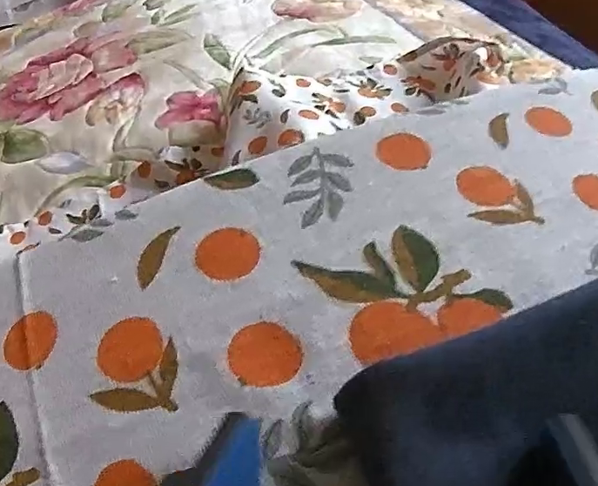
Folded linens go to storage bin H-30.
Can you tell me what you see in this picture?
A pale cloth printed with oranges and leaves is in front of a cream floral fabric, with a dark object at the lower right.

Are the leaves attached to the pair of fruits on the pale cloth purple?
No, they're green and brown.

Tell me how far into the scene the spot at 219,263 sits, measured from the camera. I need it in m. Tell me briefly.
Around 0.164 m.

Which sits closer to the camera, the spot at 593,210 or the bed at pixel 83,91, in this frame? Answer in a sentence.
The spot at 593,210 is nearer the lens.

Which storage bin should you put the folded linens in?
Bin H-30

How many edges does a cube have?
Twelve edges

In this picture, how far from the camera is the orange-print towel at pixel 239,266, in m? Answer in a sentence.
The orange-print towel at pixel 239,266 sits about 0.162 m away.

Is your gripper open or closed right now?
Your gripper looks open, with its tips apart.

